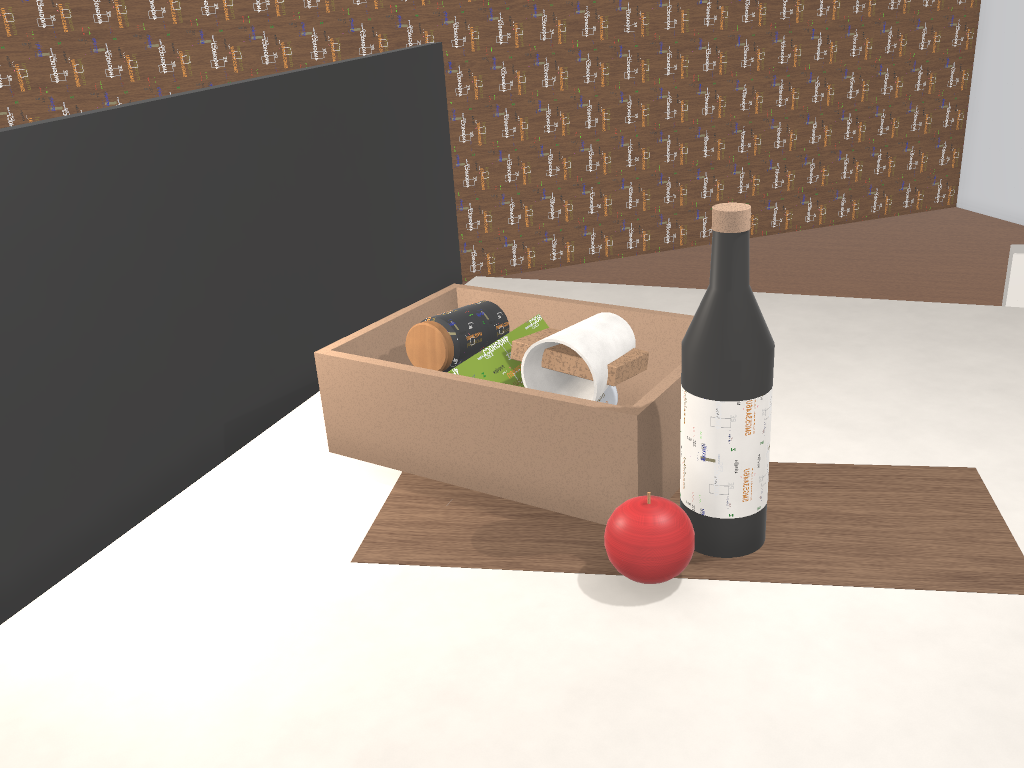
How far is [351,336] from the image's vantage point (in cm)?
107.3

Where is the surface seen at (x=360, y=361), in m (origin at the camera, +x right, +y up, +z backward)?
(-0.157, 0.023, -1.001)

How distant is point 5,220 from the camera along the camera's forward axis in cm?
82.5

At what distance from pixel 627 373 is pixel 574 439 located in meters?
0.130

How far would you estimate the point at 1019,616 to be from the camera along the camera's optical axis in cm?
74.7

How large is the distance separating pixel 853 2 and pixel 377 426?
12.882 ft

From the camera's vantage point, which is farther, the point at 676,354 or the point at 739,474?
the point at 676,354

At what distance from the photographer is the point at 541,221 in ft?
13.445

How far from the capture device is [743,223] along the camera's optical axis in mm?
751

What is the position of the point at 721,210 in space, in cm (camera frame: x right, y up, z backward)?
(16.3, 13.5, -75.1)

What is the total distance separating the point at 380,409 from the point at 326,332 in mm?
333

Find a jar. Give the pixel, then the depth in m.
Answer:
(455,335), 1.060 m

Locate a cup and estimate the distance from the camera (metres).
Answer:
[594, 349], 0.954 metres

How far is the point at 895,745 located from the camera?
2.082ft

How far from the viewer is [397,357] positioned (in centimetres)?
113.9

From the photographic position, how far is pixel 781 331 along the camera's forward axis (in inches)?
52.77

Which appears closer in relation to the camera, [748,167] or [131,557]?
[131,557]

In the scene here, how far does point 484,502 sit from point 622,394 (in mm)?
265

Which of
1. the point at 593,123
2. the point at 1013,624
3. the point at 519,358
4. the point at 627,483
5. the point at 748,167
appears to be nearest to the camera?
the point at 1013,624
